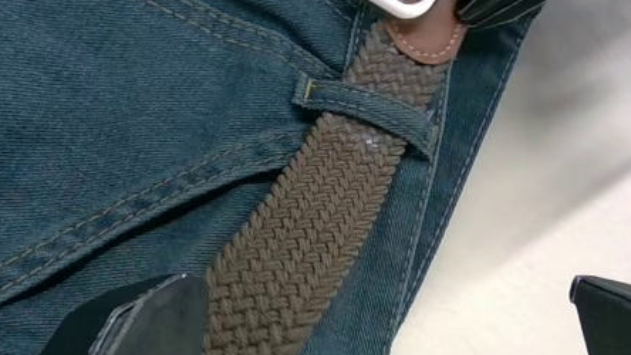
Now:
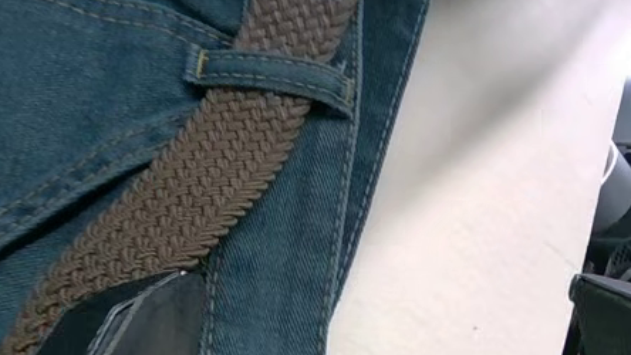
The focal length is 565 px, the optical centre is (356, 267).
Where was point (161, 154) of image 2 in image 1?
[284, 171]
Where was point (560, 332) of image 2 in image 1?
out of view
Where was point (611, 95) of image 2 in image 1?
out of view
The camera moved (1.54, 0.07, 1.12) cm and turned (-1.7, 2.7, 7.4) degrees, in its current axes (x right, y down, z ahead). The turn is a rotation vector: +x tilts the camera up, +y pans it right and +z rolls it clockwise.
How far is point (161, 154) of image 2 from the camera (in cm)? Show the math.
In image 1: (284, 171)
Lens distortion: small
With the camera's turn undone = (284, 171) rotated by (1.7, -2.7, -7.4) degrees = (243, 165)
Shift in x = 243 - 161 = 82 px
Pixels from centre = 243 - 356 = -113 px
Depth = (focal length * move right - pixels from centre * move ahead) / shift = (565 * 1.54 - (-113) * 1.12) / 82 = (870.1 - (-126.56)) / 82 = 996.66 / 82 = 12.2 cm
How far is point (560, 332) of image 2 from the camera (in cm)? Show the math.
In image 1: out of view, so can't triangulate
Depth by eye: about 22.9 cm
